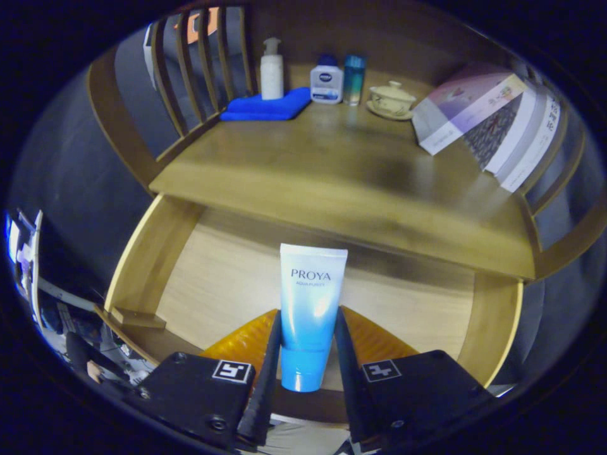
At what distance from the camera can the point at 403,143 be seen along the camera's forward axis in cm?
24.3

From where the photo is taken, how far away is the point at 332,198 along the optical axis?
0.608ft

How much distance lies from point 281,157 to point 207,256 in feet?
0.641

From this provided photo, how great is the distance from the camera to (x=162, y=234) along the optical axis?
238 mm

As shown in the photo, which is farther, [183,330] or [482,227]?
[183,330]

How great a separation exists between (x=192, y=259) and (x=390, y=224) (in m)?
0.278

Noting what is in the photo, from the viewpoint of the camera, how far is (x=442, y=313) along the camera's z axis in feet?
0.714

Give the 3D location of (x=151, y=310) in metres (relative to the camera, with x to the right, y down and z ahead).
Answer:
(-0.237, 0.144, 0.218)

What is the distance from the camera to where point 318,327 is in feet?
0.389

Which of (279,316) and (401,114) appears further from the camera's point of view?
(401,114)

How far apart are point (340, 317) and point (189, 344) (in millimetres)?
234

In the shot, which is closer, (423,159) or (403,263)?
(423,159)

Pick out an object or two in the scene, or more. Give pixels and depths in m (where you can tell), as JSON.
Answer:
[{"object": "white-and-blue tube", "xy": [310, 309], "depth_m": 0.121}, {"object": "teal can", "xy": [355, 79]}, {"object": "countertop", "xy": [343, 184], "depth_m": 0.196}, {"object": "folded blue cloth", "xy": [268, 107], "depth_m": 0.277}, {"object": "small white bottle", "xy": [325, 81], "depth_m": 0.274}, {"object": "lidded cup", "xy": [391, 99], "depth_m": 0.242}]

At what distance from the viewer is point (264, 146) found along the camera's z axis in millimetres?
241

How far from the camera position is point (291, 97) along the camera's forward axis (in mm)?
317

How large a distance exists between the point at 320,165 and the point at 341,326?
181mm

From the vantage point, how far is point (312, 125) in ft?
0.893

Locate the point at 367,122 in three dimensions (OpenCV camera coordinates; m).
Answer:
(0.102, -0.199, 0.280)
